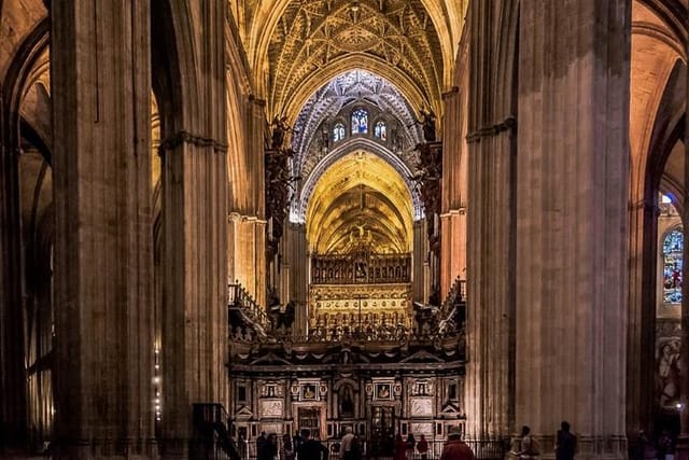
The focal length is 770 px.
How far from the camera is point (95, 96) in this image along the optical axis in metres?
12.2

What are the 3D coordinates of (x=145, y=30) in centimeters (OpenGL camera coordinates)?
(-355, 356, -1373)

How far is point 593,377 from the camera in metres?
11.7

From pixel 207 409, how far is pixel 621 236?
10984 millimetres

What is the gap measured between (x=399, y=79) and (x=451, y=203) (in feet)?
44.9

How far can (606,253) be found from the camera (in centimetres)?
1205

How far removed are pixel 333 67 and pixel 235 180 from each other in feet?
43.2

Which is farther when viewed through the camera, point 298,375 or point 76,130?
point 298,375

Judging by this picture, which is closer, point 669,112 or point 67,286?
point 67,286

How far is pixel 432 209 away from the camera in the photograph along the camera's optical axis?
3522 centimetres

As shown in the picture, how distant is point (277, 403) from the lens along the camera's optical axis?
25234 millimetres

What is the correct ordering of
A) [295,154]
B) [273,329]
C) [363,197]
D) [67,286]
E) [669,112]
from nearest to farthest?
[67,286]
[669,112]
[273,329]
[295,154]
[363,197]

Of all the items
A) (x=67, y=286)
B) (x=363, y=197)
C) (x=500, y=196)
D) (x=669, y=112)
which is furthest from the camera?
(x=363, y=197)

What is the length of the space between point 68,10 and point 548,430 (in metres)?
10.1

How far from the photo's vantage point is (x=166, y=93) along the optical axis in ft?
65.0

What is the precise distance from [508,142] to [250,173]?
50.7 ft

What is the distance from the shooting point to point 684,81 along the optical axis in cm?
2366

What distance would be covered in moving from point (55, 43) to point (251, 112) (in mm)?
21271

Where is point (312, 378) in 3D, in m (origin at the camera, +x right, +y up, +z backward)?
(-1.05, -4.89, -25.28)

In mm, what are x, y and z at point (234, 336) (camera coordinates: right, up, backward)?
(-3579, -3456, -24891)

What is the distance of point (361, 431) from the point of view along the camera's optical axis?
2503cm

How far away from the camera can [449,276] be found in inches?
1201
